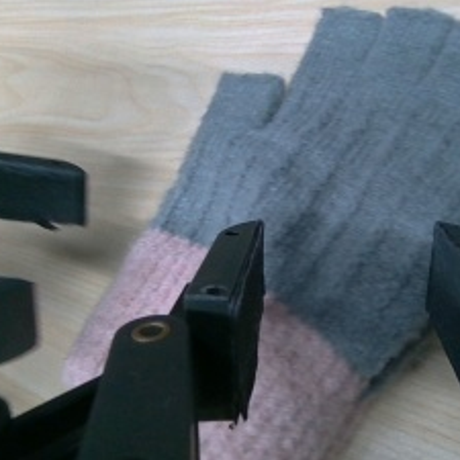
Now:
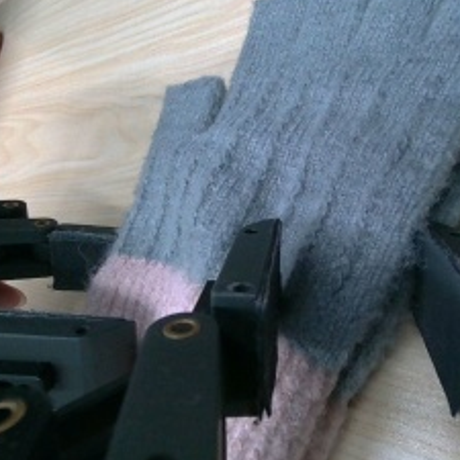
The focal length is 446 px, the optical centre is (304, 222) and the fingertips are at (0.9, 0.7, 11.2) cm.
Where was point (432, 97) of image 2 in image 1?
out of view
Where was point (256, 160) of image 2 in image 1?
[316, 171]
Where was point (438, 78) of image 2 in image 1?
out of view
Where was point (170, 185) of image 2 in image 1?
[222, 173]
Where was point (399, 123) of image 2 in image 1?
out of view
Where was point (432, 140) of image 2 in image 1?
out of view
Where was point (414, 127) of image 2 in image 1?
out of view
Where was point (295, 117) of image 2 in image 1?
[358, 140]
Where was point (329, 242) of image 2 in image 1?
[380, 265]
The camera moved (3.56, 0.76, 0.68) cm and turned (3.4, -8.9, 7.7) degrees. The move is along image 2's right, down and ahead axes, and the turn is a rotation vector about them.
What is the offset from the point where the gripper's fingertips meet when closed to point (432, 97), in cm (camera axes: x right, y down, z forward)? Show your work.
Same point in image 1: out of view, so can't triangulate
Depth by eye ≈ 10.8 cm
Right of the camera = (x - centre x) · depth / focal length = (432 - 304) · 10.8 / 446 = 3.1 cm
Down from the camera = (y - centre y) · depth / focal length = (97 - 222) · 10.8 / 446 = -3.0 cm
Offset = (right, down, depth) - fingertips = (3.1, -3.0, 10.8) - (0.9, 0.7, 11.2) = (2.2, -3.7, -0.4) cm
If I closed now, would that point be between the fingertips? no
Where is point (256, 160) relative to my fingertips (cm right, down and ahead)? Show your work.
Same point in image 1: (316, 171)
Lens distortion: small
Without the rotation = (316, 171) rotated by (-3.4, 8.9, -7.7) degrees = (380, 191)
Disparity in x = 380 - 256 = 124 px
Pixels from centre = 380 - 304 = 76 px
Depth = (focal length · move right - pixels from centre · move ahead) / disparity = (446 · 3.56 - 76 · 0.68) / 124 = (1587.76 - 51.68) / 124 = 1536.08 / 124 = 12.4 cm
Right of the camera = (x - centre x) · depth / focal length = (256 - 304) · 12.4 / 446 = -1.3 cm
Down from the camera = (y - centre y) · depth / focal length = (160 - 222) · 12.4 / 446 = -1.7 cm
Offset = (right, down, depth) - fingertips = (-1.3, -1.7, 12.4) - (0.9, 0.7, 11.2) = (-2.2, -2.4, 1.2) cm
If I closed now, would that point be between the fingertips? no
